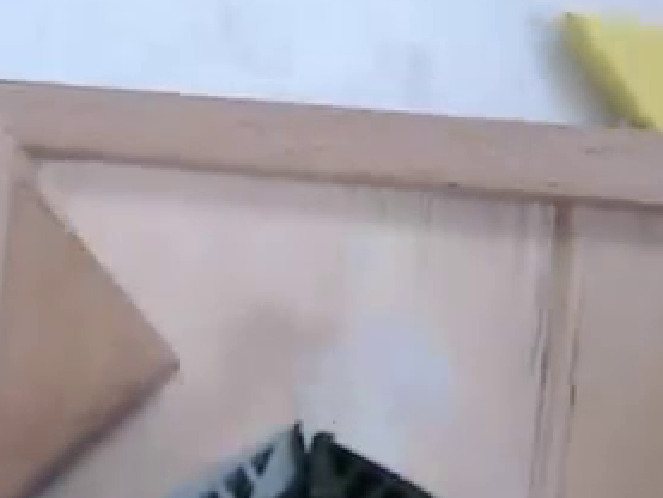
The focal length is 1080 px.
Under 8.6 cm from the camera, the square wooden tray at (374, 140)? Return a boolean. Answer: False
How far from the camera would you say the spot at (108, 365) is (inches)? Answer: 6.6 in
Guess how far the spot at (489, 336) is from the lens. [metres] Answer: 0.163 m
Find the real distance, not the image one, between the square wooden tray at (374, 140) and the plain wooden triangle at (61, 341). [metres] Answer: 0.058 m
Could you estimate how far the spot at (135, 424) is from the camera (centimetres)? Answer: 16.7 cm
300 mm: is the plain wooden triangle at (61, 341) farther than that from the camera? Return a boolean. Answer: False
